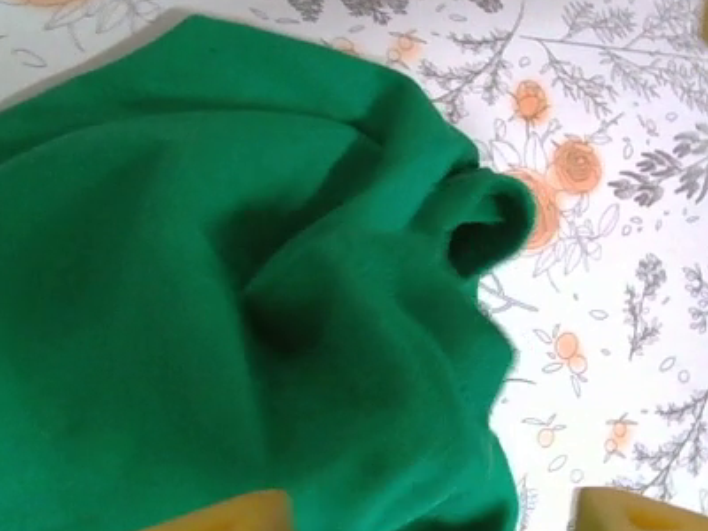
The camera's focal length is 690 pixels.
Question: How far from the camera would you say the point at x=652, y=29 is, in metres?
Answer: Roughly 0.363 m.

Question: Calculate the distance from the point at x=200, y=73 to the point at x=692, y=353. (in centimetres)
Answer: Roughly 26.1 cm.

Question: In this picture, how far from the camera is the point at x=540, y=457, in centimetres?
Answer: Roughly 29.1 cm.

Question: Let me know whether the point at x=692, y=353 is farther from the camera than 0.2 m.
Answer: Yes.

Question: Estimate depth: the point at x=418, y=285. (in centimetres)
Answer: Roughly 23.8 cm.

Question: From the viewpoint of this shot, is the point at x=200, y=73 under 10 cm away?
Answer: No.

